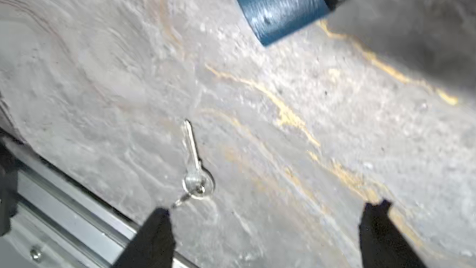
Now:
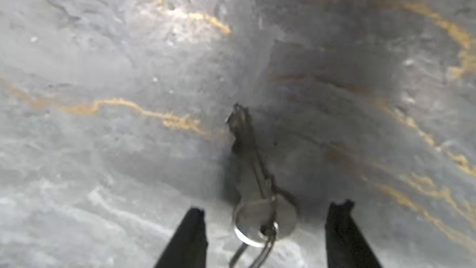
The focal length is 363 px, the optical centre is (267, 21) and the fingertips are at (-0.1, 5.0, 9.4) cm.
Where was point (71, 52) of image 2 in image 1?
[123, 82]
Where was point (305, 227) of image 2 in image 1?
[217, 193]
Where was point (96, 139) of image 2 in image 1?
[130, 125]
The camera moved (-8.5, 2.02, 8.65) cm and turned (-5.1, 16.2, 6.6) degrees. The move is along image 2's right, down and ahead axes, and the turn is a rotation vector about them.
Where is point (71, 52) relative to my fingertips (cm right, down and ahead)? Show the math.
Match in image 1: (123, 82)
Lens distortion: small
With the camera's turn undone = (123, 82) rotated by (5.1, -16.2, -6.6) degrees = (-3, 82)
Parallax in x = -3 - 71 = -74 px
Pixels from centre = -3 - 267 = -270 px
Depth = (focal length * move right - pixels from centre * move ahead) / parallax = (363 * (-8.5) - (-270) * 8.65) / (-74) = (-3085.5 - (-2335.5)) / (-74) = -750 / (-74) = 10.1 cm
Right of the camera = (x - centre x) * depth / focal length = (71 - 267) * 10.1 / 363 = -5.5 cm
Down from the camera = (y - centre y) * depth / focal length = (52 - 21) * 10.1 / 363 = 0.9 cm
Offset = (right, down, depth) - fingertips = (-5.5, 0.9, 10.1) - (-0.1, 5.0, 9.4) = (-5.4, -4.1, 0.7) cm
If I closed now, would that point be between the fingertips? no
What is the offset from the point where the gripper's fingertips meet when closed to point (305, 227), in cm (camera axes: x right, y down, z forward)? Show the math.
Match in image 1: (217, 193)
Lens distortion: small
With the camera's turn undone = (217, 193) rotated by (5.1, -16.2, -6.6) degrees = (129, 177)
Parallax in x = 129 - 305 = -176 px
Pixels from centre = 129 - 267 = -138 px
Depth = (focal length * move right - pixels from centre * move ahead) / parallax = (363 * (-8.5) - (-138) * 8.65) / (-176) = (-3085.5 - (-1193.7)) / (-176) = -1891.8 / (-176) = 10.7 cm
Right of the camera ~ 1.1 cm
Down from the camera ~ 5.7 cm
Offset = (right, down, depth) - fingertips = (1.1, 5.7, 10.7) - (-0.1, 5.0, 9.4) = (1.2, 0.7, 1.3) cm
If I closed now, would that point be between the fingertips? maybe
